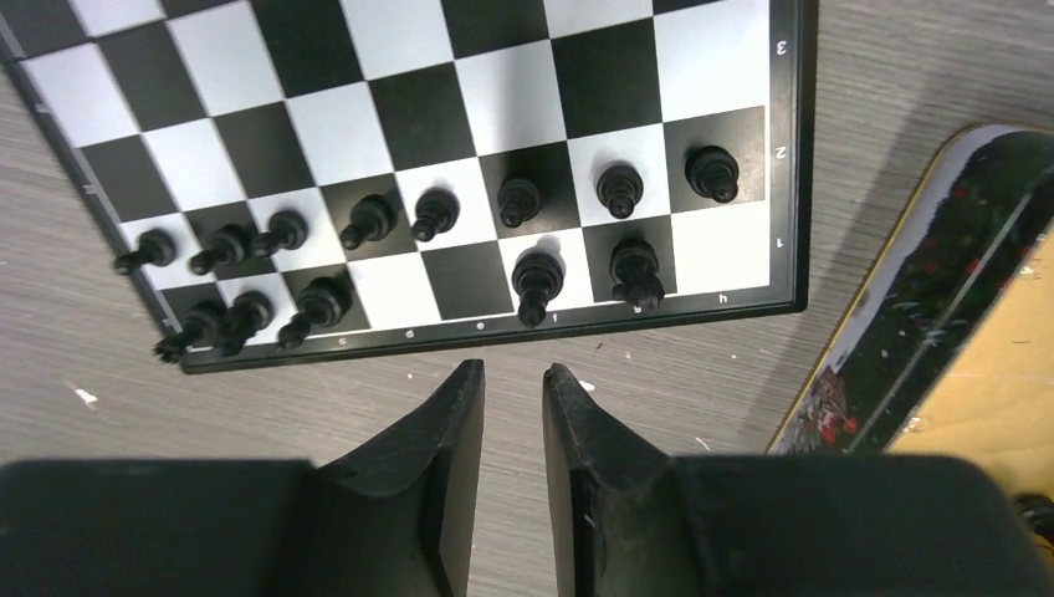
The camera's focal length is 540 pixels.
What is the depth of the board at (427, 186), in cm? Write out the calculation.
Actual span ≈ 27.9 cm
Edge pixels: (77, 186), (809, 186)
Apparent span = 809 − 77 = 732 px
Distance from the camera = focal length × actual span ÷ apparent span = 540 × 27.9 ÷ 732 = 20.6 cm
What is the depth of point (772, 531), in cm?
3.1
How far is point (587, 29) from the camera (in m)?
0.16
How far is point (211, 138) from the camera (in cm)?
19.8
